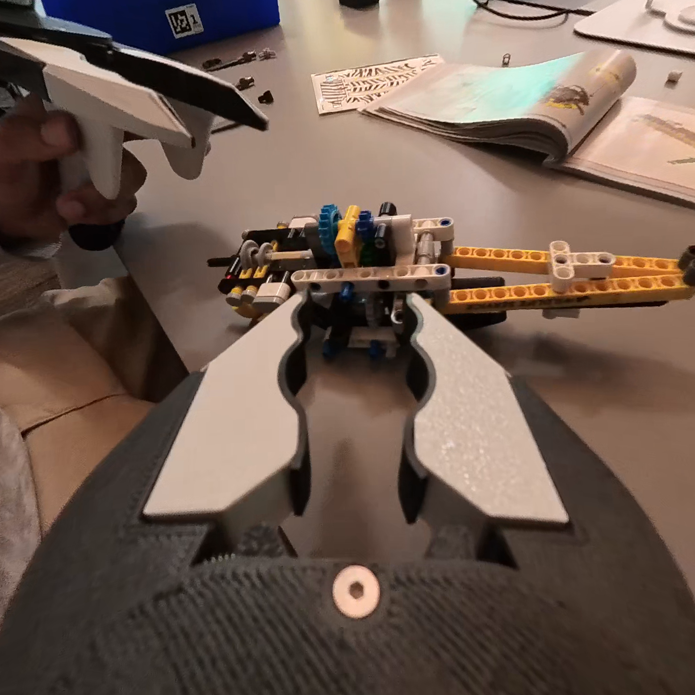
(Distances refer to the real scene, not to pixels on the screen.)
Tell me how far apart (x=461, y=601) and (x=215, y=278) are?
225 mm

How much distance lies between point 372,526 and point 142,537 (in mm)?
103

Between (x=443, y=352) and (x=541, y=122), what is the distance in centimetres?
23.8

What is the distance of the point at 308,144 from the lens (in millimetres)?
321

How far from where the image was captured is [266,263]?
191mm

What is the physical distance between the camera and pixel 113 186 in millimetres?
191

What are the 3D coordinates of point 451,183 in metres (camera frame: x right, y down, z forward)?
(0.075, -0.119, 0.267)

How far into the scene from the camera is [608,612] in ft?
0.17

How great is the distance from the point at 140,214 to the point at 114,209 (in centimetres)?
4.7

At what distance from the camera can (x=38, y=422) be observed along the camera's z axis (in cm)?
21.5

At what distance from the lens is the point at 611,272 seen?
156mm

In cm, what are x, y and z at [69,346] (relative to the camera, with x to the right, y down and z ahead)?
(-18.6, -0.2, 26.0)

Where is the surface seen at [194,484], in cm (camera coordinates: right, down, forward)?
(-2.7, 2.4, 6.9)

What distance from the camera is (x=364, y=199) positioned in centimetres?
26.7

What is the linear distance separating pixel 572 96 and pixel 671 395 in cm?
22.3

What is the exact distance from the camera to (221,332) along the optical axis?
0.21 meters

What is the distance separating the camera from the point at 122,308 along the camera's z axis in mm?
280

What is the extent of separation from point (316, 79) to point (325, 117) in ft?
0.31
